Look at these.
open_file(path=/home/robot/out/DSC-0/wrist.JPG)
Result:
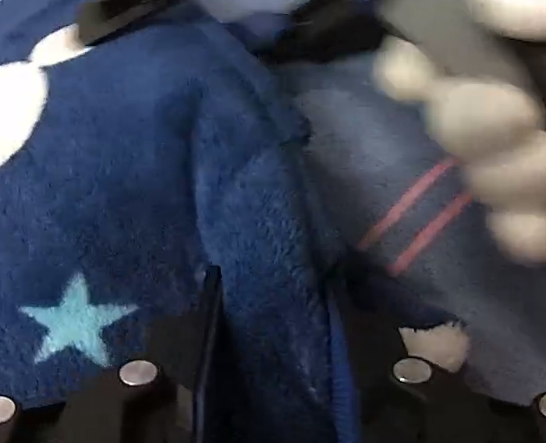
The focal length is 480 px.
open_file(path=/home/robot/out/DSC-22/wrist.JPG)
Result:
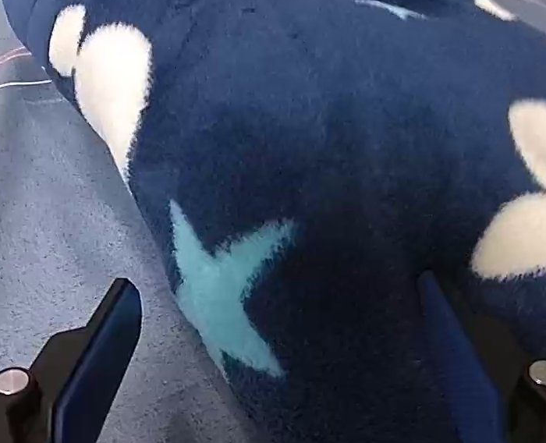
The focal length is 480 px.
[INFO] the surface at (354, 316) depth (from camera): 10.4 cm
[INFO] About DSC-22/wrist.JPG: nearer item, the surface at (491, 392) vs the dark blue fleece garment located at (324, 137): the surface at (491, 392)
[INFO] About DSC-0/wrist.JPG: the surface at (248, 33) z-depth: 17.9 cm
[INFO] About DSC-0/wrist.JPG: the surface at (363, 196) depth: 17.1 cm
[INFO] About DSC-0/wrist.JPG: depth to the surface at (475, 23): 9.4 cm
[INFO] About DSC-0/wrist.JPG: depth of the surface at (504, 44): 9.2 cm
